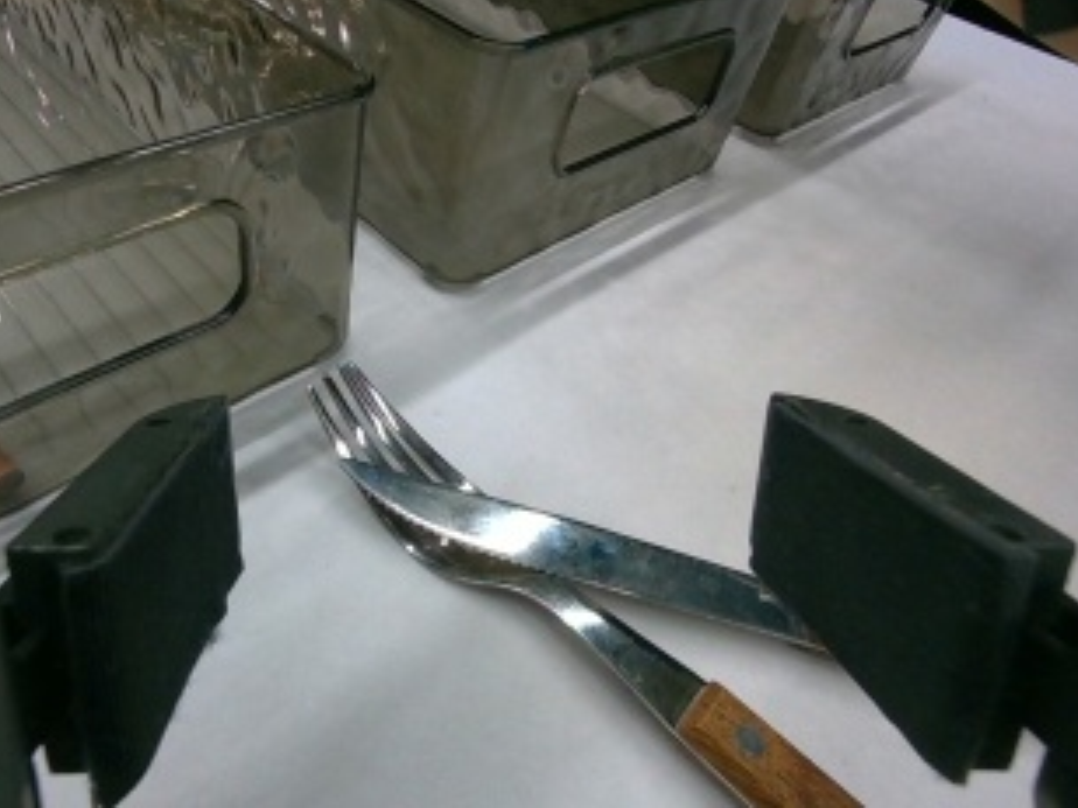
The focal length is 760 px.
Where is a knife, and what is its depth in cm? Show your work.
Location: (554, 543)
Opposite edges: (575, 578), (592, 525)
Apparent span = √((592 - 575)² + (578 - 525)²) = 56 px
Real span ≈ 1.3 cm
Depth = focal length × real span / apparent span = 760 × 1.3 / 56 = 17.6 cm
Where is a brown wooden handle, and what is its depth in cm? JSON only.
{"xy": [740, 746], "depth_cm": 13.8}
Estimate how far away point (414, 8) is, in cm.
18.7
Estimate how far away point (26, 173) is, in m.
0.244
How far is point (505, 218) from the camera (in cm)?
22.3
